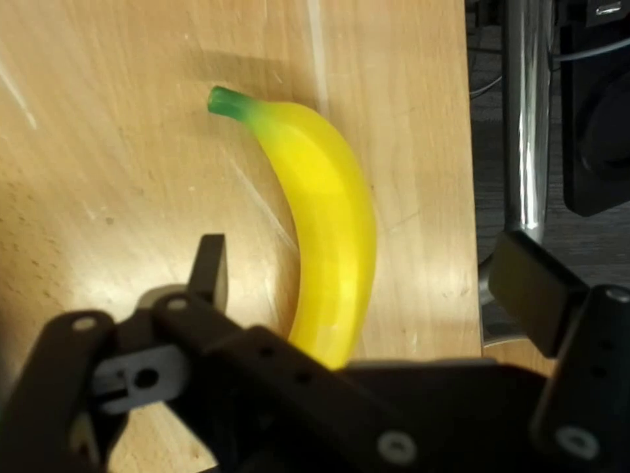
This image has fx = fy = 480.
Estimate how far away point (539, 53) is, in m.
0.273
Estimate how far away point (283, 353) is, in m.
0.087
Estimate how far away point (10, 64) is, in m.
0.186
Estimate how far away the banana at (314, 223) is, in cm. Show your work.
Actual size ≈ 12.5 cm
Endpoints: (272, 102), (356, 342)
Size in the image = √((356 - 272)² + (342 - 102)²) = 254 px
Distance = focal length × actual size / size in the image = 480 × 12.5 / 254 = 23.6 cm
